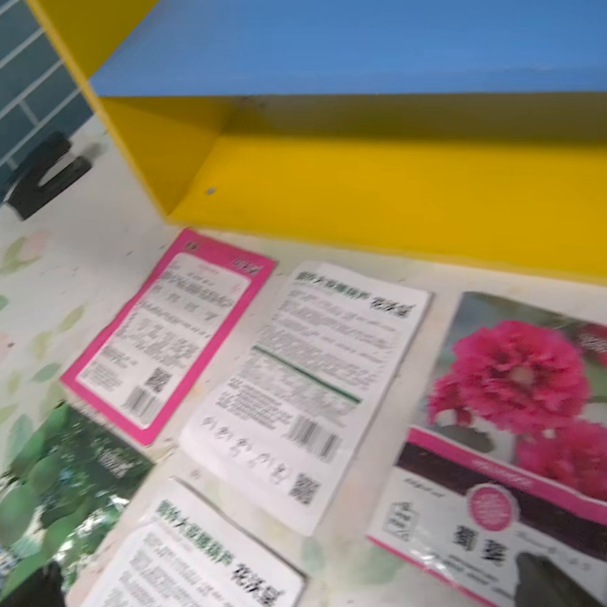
wondering how long the pink-edged packet at <134, 375> is
Reply in plain English.
=> The longest side of the pink-edged packet at <134, 375> is approximately 17.5 cm.
